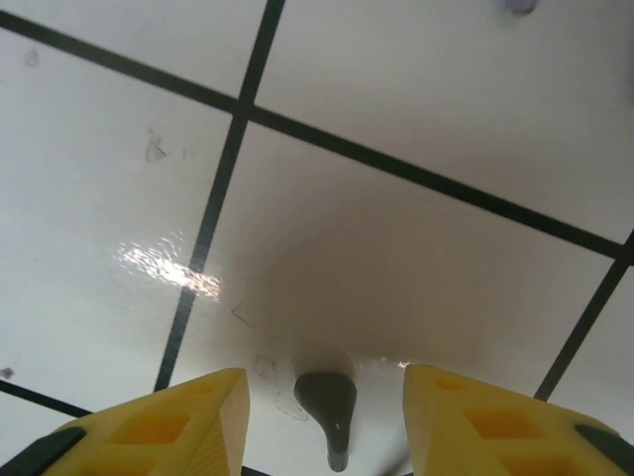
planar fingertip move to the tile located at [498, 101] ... 39mm right, 61mm up
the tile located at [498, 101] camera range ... 88mm
